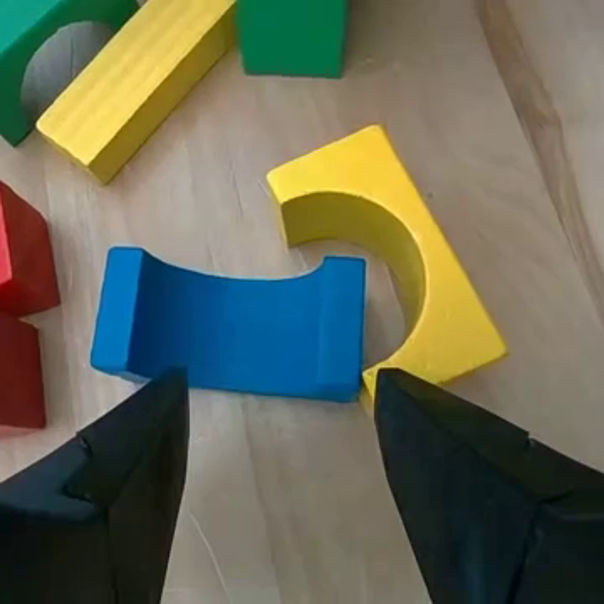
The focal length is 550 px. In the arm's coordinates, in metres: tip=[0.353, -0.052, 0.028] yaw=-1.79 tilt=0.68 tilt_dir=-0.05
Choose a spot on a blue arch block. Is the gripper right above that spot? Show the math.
Blue arch block: at (225, 324)
Spot straight below the gripper: (289, 420)
Error right in the image: about -0.014 m
Error up in the image: about 0.023 m
Image right, in the arm's axes = (cos(yaw), sin(yaw)) = (cos(-1.79), sin(-1.79)) = (-0.217, -0.976)
Image up, in the arm's axes = (-sin(yaw), cos(yaw)) = (0.976, -0.217)
Move = error right * image right + error up * image up = -0.014 * (-0.217, -0.976) + 0.023 * (0.976, -0.217) = (0.025, 0.009) m
New position = tip + move = (0.353, -0.052) + (0.025, 0.009) = (0.378, -0.043) m
Length of the move = sqrt(0.025^2 + 0.009^2) = 0.027 m
Lined up (within 0.02 m)? 0.027 >= 0.02, so no
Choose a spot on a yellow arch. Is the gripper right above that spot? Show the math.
Yellow arch: at (388, 252)
Spot straight below the gripper: (289, 420)
Error right in the image: about 0.027 m
Error up in the image: about 0.041 m
Image right, in the arm's axes = (cos(yaw), sin(yaw)) = (cos(-1.79), sin(-1.79)) = (-0.217, -0.976)
Image up, in the arm's axes = (-sin(yaw), cos(yaw)) = (0.976, -0.217)
Move = error right * image right + error up * image up = 0.027 * (-0.217, -0.976) + 0.041 * (0.976, -0.217) = (0.034, -0.035) m
New position = tip + move = (0.353, -0.052) + (0.034, -0.035) = (0.387, -0.087) m
Length of the move = sqrt(0.034^2 + (-0.035)^2) = 0.049 m
Lined up (within 0.02 m)? 0.049 >= 0.02, so no
